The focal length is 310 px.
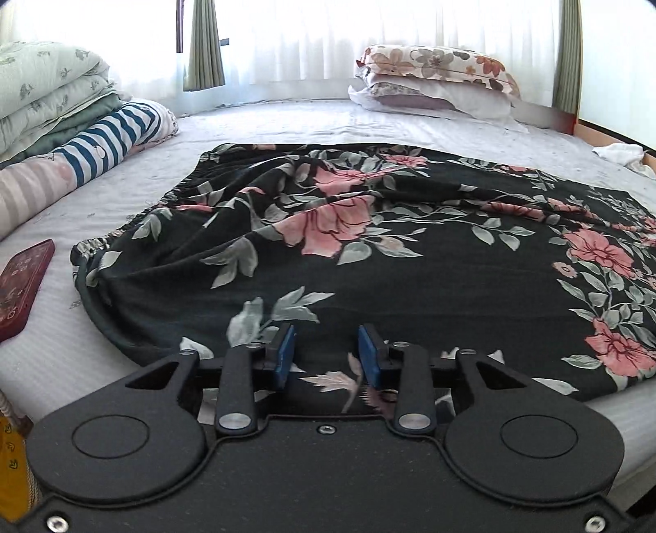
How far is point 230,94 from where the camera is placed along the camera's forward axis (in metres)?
1.577

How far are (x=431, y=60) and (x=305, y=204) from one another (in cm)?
113.4

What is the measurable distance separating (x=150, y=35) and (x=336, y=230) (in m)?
1.625

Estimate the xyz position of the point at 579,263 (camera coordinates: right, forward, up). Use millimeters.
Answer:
(243, 221, -4)

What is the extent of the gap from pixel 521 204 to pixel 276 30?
1668 millimetres

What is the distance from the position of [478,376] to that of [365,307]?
105 millimetres

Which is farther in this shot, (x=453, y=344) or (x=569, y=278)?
(x=569, y=278)

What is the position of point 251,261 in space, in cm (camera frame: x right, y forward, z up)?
(-5.4, 21.7, -0.2)

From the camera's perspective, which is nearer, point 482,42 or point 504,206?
point 504,206

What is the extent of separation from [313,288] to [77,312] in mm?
185

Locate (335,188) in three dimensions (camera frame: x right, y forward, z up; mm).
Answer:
(10, 336, 78)

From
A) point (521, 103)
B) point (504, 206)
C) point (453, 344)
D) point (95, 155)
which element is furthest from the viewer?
point (521, 103)

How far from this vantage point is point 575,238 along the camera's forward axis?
10.31 inches

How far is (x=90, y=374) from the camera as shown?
0.434 feet

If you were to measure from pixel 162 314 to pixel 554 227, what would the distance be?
389mm

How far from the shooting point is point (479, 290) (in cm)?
19.5

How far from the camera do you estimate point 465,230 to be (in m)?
0.268

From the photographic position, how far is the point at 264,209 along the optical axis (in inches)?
11.37

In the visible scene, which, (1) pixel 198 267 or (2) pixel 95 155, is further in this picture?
(2) pixel 95 155

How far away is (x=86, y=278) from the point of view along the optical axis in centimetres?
17.3

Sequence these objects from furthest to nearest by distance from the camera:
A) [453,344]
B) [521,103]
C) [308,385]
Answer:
1. [521,103]
2. [453,344]
3. [308,385]

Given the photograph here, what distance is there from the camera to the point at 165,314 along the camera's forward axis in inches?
6.71

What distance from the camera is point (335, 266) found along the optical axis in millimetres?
218
